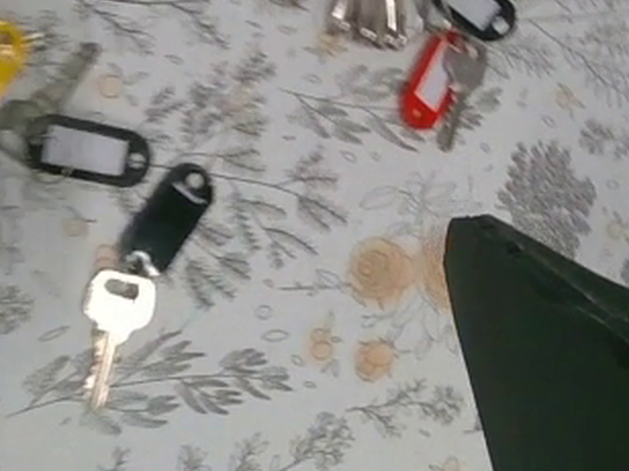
Operator: To slide the red tag at (x=425, y=98) away from the black tag at (x=176, y=202), which way should I push it, right or left, from the camera's view?
Robot: right
Operator: Printing this photo line by line beginning at the top, would the black tag at (x=176, y=202) start printing earlier than the red tag at (x=425, y=98)?
Robot: no
Operator: Would cropping away the right half of this picture keep the black tag at (x=176, y=202) in view?
Robot: yes
